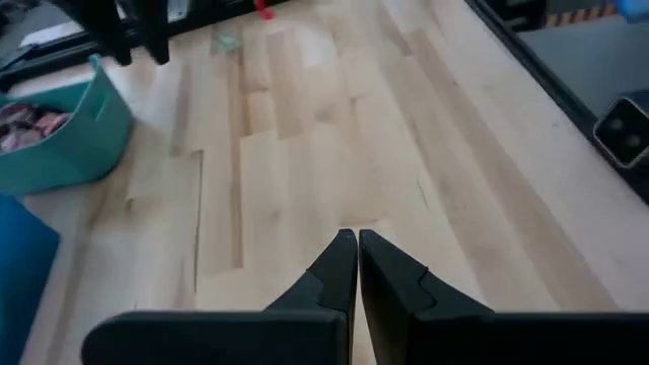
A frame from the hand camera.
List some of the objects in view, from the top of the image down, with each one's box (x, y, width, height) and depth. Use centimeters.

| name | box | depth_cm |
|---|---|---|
| light green object | [217, 34, 23, 18] | 48.6 |
| teal plastic bin | [0, 56, 133, 139] | 34.9 |
| red object | [35, 113, 35, 24] | 40.6 |
| blue object | [0, 195, 59, 170] | 30.2 |

